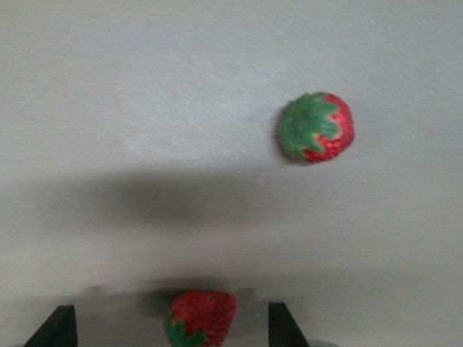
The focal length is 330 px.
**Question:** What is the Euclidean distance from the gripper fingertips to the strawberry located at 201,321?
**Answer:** 1.8 centimetres

